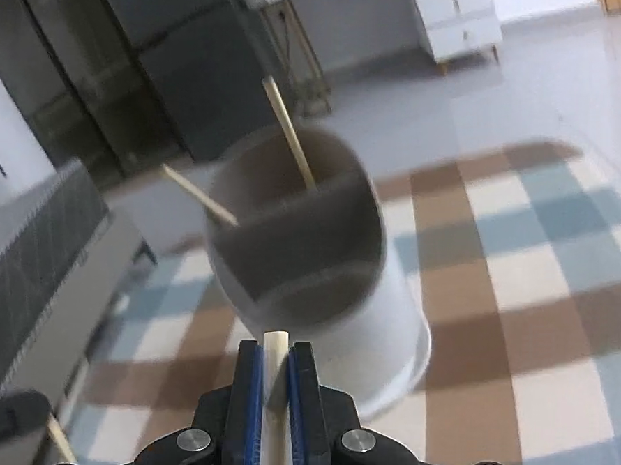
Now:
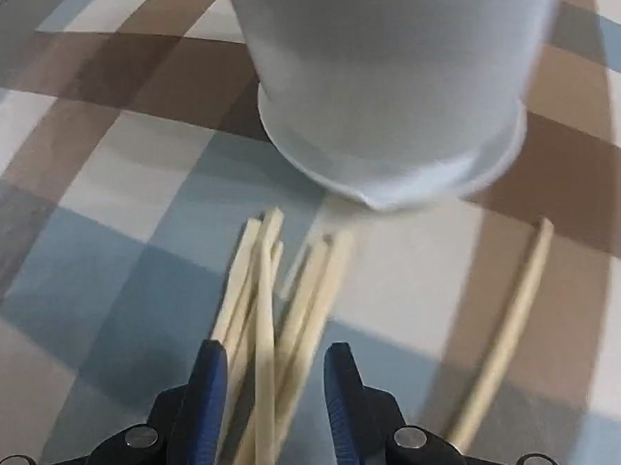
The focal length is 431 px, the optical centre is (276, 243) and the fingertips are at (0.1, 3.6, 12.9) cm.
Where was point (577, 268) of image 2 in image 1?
[492, 395]
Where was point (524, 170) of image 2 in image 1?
[443, 359]
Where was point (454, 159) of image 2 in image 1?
[402, 370]
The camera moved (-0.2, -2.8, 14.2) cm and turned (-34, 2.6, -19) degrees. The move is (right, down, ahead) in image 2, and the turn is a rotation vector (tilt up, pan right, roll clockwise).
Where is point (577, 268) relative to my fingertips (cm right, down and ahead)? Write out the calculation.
Same point in image 1: (492, 395)
Lens distortion: too large to triangulate
Estimated depth ≈ 13.9 cm
Right of the camera ≈ 11.8 cm
Down from the camera ≈ 1.0 cm
Offset = (right, down, depth) - fingertips = (11.8, 1.0, 13.9) - (0.1, 3.6, 12.9) = (11.7, -2.6, 1.0) cm
Would the fingertips close on that exact spot? no
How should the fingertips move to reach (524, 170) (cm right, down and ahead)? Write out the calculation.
Same point in image 1: (443, 359)
Lens distortion: too large to triangulate
Estimated depth ≈ 16.0 cm
Right of the camera ≈ 10.5 cm
Down from the camera ≈ -3.1 cm
Offset = (right, down, depth) - fingertips = (10.5, -3.1, 16.0) - (0.1, 3.6, 12.9) = (10.4, -6.7, 3.1) cm
Would the fingertips close on that exact spot? no
